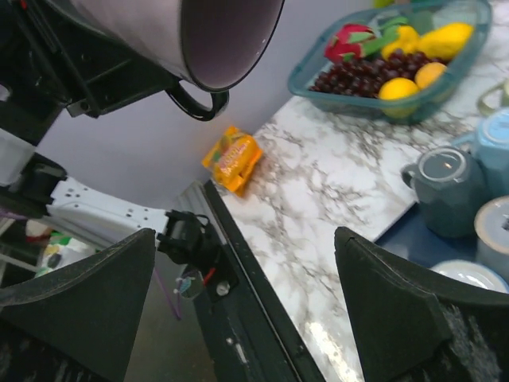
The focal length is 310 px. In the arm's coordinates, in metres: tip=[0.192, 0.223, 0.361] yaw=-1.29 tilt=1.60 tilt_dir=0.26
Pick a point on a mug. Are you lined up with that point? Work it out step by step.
Mug: at (447, 196)
Going straight down, the gripper lands at: (417, 371)
Error right in the image ≈ 0.106 m
Error up in the image ≈ 0.147 m
Image right, in the arm's axes = (cos(yaw), sin(yaw)) = (cos(-1.29), sin(-1.29)) = (0.277, -0.961)
Image up, in the arm's axes = (-sin(yaw), cos(yaw)) = (0.961, 0.277)
Move = error right · image right + error up · image up = 0.106 · (0.277, -0.961) + 0.147 · (0.961, 0.277) = (0.171, -0.061) m
New position = tip + move = (0.192, 0.223) + (0.171, -0.061) = (0.363, 0.162) m
Length of the move = √(0.171² + (-0.061)²) = 0.182 m
Lined up (within 0.02 m)? 0.182 ≥ 0.02, so no
